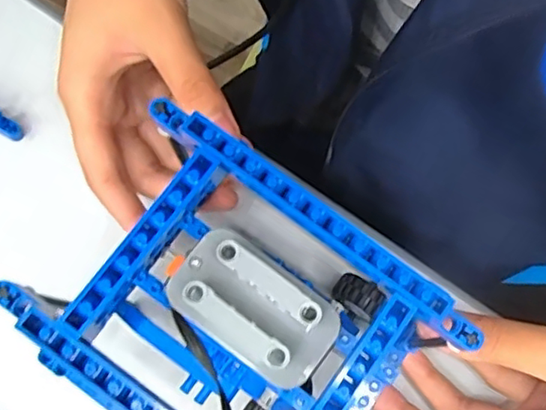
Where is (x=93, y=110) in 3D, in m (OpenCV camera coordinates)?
(-0.078, -0.041, 0.272)

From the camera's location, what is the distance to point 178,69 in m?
0.259

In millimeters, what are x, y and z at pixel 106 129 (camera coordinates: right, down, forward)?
(-75, -34, 279)

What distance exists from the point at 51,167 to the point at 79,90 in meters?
0.083

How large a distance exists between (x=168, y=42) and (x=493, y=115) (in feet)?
0.501

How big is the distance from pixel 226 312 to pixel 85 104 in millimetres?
135

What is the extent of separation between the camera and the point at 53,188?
33.9 centimetres

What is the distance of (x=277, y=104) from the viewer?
1.242 feet

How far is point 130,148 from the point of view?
295 mm

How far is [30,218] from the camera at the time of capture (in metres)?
0.334

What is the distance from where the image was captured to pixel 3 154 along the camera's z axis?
332 millimetres

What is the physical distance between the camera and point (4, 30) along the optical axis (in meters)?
0.365

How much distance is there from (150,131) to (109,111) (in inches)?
1.19

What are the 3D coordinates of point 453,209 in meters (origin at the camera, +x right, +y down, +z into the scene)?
(0.105, 0.003, 0.335)

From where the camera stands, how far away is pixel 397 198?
339 millimetres

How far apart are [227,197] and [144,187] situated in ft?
0.136

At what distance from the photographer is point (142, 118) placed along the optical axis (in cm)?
30.4
